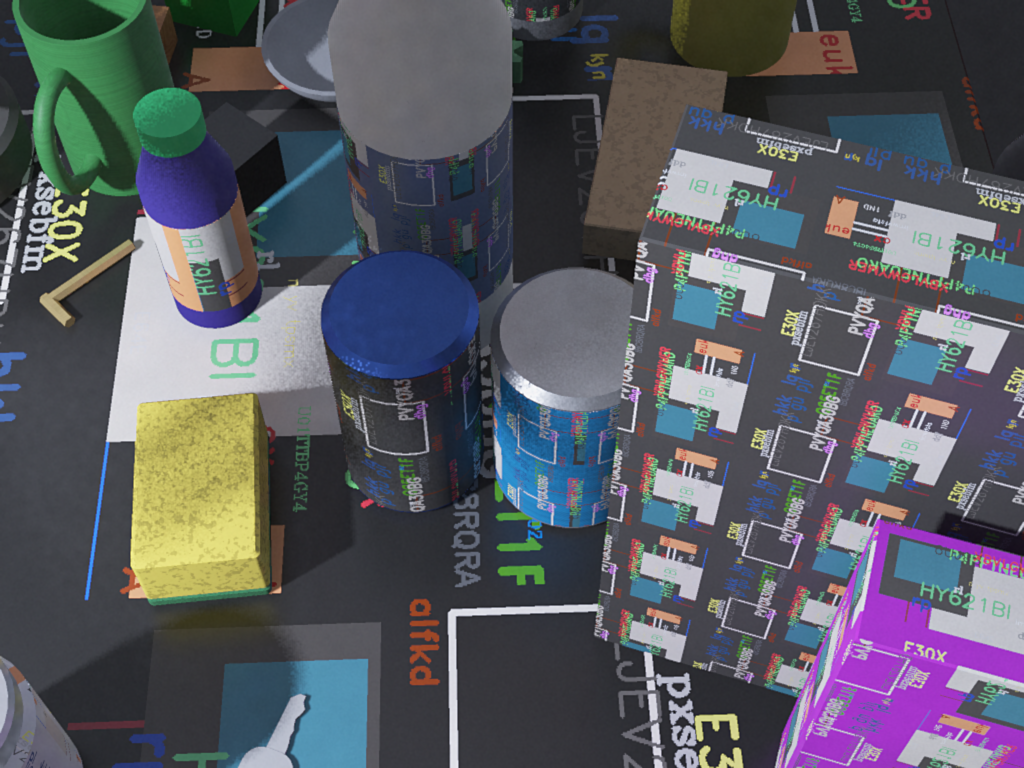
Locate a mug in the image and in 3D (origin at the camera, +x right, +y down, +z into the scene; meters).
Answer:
[91, 87], at (-0.210, -0.148, 0.725)

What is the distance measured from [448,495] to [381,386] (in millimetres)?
102

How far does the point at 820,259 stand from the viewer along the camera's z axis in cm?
41.0

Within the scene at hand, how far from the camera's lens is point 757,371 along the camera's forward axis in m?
0.449

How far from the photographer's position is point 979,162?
80.6 cm

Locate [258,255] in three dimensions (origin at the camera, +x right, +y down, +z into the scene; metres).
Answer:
(-0.134, -0.068, 0.771)

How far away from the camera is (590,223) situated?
2.462 feet

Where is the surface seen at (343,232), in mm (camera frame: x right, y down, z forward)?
(-90, -81, 780)

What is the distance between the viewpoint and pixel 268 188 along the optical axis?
787 millimetres

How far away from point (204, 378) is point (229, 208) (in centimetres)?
9.4

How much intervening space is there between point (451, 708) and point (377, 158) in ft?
0.786

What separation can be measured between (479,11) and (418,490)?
0.715ft

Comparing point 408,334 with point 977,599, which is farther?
point 408,334

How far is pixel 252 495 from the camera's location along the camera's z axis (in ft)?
2.119

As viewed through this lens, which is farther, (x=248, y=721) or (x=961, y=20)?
(x=961, y=20)

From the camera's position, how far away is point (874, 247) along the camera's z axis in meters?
0.413

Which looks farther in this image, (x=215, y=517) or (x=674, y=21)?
(x=674, y=21)

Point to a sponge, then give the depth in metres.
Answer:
(202, 499), 0.645 metres

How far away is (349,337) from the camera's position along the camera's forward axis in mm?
593
